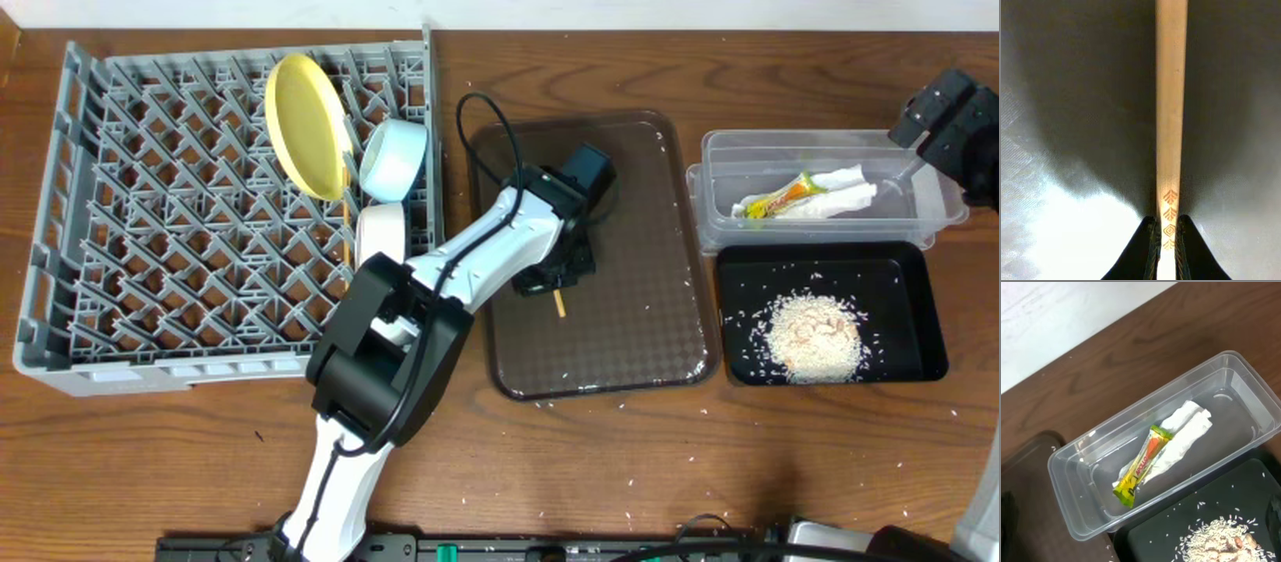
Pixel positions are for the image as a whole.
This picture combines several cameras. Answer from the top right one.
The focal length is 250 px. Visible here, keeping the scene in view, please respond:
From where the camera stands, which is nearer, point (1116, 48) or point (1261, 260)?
point (1116, 48)

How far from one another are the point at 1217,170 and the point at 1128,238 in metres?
0.046

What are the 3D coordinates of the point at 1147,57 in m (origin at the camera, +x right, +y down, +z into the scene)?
(0.002, -0.025, 0.075)

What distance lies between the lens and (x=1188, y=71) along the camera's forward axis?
7.6cm

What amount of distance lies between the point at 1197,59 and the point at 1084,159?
50mm

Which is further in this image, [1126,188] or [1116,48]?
[1126,188]

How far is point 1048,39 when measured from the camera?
0.073 metres

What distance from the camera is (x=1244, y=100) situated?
0.081 meters

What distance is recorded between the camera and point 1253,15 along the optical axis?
7.1 centimetres

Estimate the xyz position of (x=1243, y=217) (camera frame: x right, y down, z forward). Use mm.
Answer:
(42, 32, 101)

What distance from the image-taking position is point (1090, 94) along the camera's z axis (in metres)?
0.080

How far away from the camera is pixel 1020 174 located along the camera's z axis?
92 mm

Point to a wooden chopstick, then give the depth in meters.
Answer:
(1171, 102), 0.074 meters

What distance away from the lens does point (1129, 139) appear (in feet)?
0.281

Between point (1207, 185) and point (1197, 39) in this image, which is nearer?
point (1197, 39)

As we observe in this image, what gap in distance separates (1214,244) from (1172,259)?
27 mm

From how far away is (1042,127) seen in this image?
0.278 ft

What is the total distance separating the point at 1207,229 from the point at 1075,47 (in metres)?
0.083
